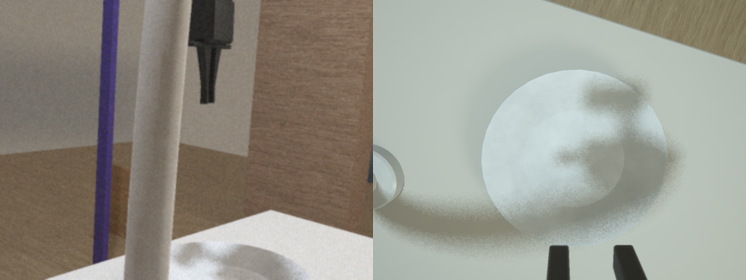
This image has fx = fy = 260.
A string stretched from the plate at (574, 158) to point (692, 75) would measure 188 mm.
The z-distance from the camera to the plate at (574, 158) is 358 mm.
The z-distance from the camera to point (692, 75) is 336 mm.
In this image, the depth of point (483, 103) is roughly 346 mm.
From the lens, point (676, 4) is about 1041 mm away.
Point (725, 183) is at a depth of 370 mm.
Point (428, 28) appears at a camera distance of 325 mm.
